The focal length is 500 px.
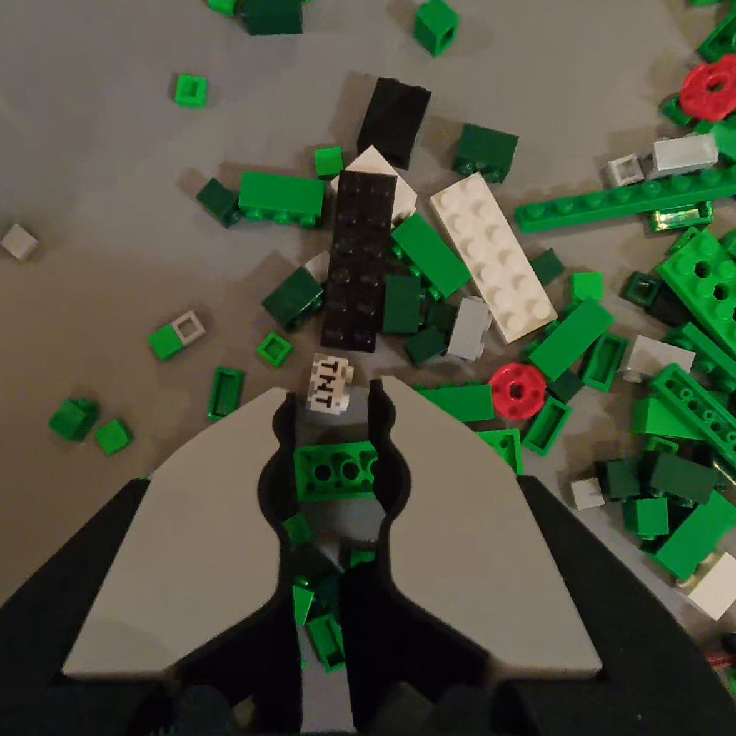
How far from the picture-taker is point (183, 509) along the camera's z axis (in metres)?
0.083

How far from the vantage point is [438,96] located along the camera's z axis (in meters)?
0.162

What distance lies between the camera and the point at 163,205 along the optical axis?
15.7cm

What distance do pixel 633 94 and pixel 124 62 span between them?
0.500 feet

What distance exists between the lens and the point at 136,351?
151mm

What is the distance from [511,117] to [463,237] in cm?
4.0

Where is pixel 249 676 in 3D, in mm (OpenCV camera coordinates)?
(-17, 44, 66)

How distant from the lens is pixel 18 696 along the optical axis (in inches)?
2.10

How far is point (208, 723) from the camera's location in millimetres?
51

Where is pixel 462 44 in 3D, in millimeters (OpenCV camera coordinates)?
(27, -93, 165)

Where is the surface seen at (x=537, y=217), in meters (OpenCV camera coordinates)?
(0.047, -0.040, 0.151)

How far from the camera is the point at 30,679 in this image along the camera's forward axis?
2.16 inches

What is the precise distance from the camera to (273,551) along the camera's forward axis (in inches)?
2.96

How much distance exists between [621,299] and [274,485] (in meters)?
0.116

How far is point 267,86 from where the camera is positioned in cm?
16.3
